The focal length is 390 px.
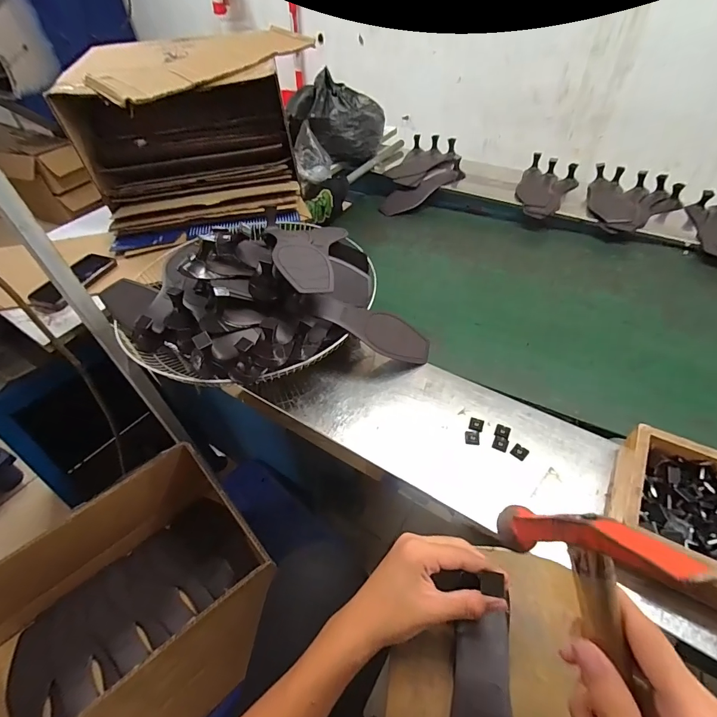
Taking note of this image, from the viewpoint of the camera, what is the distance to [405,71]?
201.9 cm

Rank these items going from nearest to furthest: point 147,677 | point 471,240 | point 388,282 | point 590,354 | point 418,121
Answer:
point 147,677 → point 590,354 → point 388,282 → point 471,240 → point 418,121

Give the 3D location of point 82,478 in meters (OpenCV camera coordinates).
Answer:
(-0.898, 0.389, 1.267)

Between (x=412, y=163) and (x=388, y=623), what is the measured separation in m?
1.28

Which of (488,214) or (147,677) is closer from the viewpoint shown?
(147,677)

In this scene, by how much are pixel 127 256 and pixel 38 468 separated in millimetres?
665

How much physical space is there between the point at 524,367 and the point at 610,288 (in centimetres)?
30.6

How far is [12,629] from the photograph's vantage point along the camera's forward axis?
28.60 inches

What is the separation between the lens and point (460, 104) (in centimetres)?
195.3

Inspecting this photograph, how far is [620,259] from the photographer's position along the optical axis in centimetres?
85.1

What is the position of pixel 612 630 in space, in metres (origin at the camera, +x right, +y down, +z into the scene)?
(0.147, 0.157, 0.226)

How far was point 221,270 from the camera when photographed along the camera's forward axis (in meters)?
0.57

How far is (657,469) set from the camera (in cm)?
45.3

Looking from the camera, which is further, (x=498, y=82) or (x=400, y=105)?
(x=400, y=105)

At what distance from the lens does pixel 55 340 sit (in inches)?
27.82

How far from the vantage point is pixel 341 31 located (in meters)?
2.09

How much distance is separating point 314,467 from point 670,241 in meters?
1.02

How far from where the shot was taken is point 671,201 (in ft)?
3.11

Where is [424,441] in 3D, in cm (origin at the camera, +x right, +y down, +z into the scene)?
(9.1, 11.4, 53.9)

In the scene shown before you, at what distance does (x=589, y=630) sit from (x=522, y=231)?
906 millimetres

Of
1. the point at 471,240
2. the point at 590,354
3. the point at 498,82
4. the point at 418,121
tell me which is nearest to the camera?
the point at 590,354

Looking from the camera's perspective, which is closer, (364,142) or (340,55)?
(364,142)

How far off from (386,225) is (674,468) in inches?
33.21
